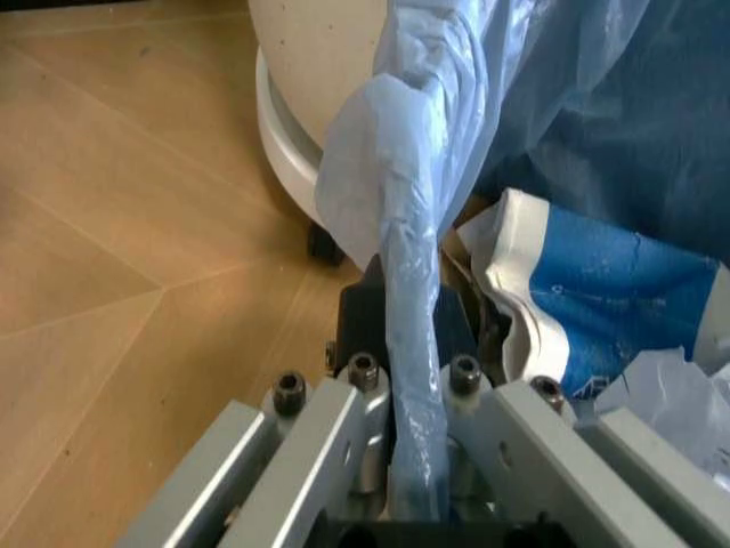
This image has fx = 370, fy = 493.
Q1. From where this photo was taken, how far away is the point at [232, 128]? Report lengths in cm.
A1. 55.4 cm.

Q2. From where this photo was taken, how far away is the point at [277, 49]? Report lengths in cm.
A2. 34.0 cm.

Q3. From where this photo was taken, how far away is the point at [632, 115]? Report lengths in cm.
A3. 17.7 cm.

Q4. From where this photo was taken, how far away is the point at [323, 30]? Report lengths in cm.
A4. 28.9 cm.

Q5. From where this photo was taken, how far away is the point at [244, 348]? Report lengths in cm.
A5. 43.0 cm.

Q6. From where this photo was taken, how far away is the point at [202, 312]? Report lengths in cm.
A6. 43.8 cm.

